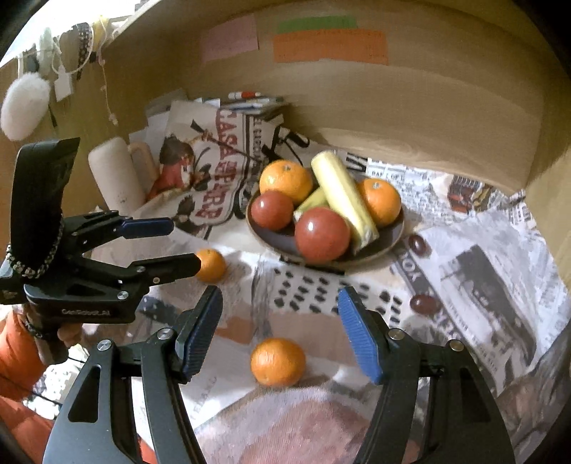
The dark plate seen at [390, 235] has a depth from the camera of 21.8 cm.
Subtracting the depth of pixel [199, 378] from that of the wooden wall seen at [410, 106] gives 13.9 cm.
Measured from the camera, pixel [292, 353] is 12.5 cm away.
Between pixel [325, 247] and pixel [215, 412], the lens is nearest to pixel [215, 412].
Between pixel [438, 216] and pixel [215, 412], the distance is 36.1 cm.
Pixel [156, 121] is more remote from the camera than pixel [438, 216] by 10.0 cm.
